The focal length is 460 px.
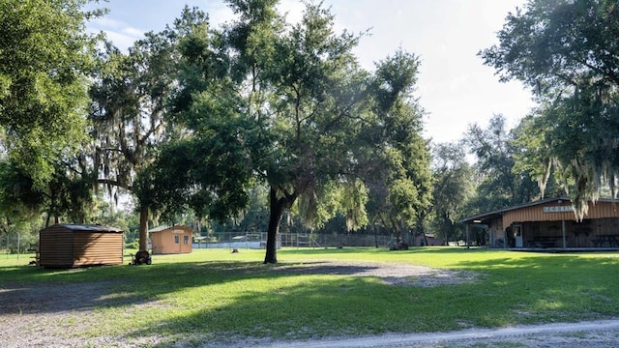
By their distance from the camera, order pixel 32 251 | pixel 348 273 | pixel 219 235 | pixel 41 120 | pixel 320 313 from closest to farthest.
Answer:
pixel 320 313 → pixel 41 120 → pixel 348 273 → pixel 32 251 → pixel 219 235

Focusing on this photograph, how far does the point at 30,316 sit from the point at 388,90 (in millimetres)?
13713

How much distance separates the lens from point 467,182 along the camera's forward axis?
1891 inches

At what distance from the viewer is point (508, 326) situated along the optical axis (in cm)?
700

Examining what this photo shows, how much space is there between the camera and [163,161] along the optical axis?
16469 mm

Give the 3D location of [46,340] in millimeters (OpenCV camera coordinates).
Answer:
(-3699, 2350, 6434)

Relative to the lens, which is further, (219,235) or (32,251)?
(219,235)

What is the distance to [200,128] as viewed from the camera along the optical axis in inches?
620

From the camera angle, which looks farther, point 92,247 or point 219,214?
point 92,247

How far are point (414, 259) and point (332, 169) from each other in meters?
7.68

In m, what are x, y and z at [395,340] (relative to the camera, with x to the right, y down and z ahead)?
(1.15, 2.24, 6.12)

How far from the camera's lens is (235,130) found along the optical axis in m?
15.0

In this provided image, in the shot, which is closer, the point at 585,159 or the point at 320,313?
the point at 320,313

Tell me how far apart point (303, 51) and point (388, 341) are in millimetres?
13016

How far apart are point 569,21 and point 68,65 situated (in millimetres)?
16950

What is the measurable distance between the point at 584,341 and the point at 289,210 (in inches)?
662

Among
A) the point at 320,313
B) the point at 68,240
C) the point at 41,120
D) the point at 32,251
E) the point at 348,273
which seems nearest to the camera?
the point at 320,313

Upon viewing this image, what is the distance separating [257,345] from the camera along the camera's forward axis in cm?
600

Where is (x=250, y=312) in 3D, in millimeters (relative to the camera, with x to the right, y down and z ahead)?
(-1029, 2441, 8031)

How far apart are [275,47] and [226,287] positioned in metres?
9.60

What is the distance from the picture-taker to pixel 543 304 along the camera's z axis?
27.9 feet

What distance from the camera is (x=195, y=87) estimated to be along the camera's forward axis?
59.7ft

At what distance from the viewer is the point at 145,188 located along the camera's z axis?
16.9m
